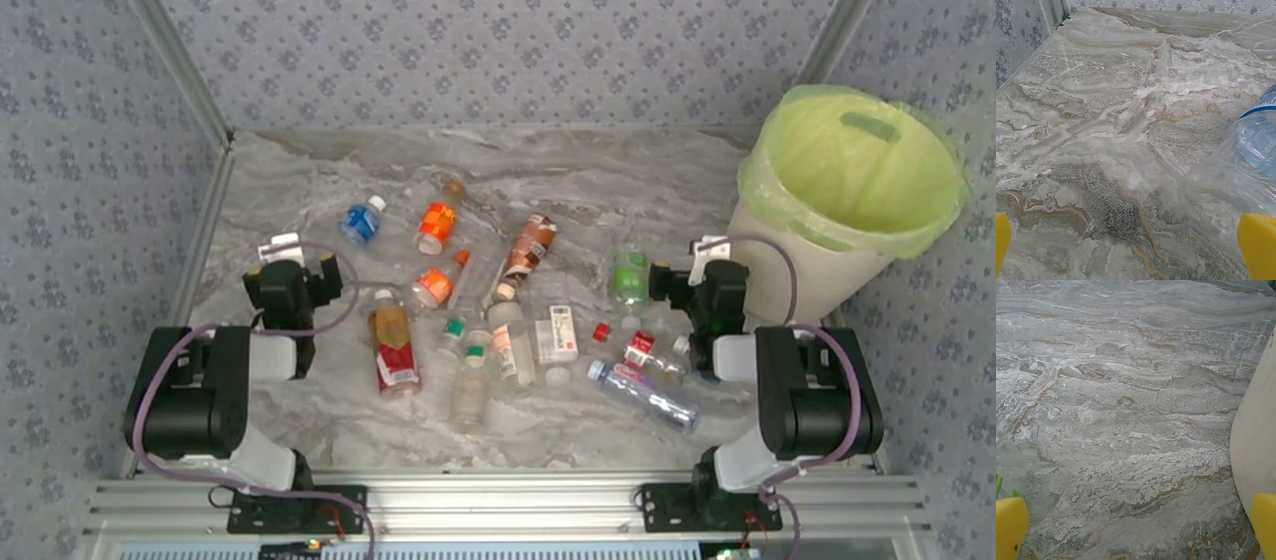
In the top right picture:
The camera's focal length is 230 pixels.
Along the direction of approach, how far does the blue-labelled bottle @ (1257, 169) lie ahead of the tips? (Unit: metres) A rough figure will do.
About 0.07 metres.
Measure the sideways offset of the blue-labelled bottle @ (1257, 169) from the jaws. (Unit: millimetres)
Close to 95 millimetres right.
